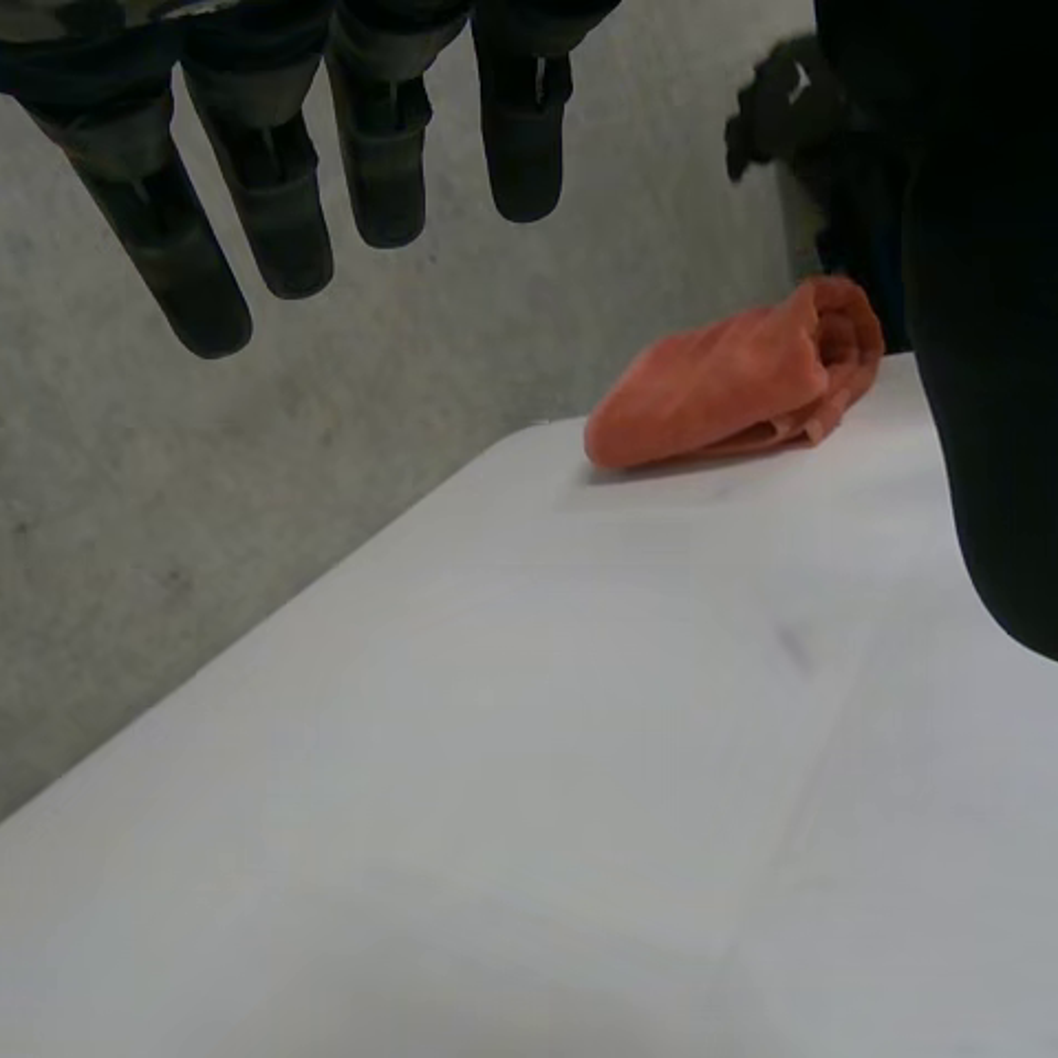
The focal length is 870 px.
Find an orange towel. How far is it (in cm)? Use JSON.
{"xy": [765, 380], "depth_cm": 60.5}
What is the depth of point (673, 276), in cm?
133.3
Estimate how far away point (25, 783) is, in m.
0.614
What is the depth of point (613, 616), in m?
0.516
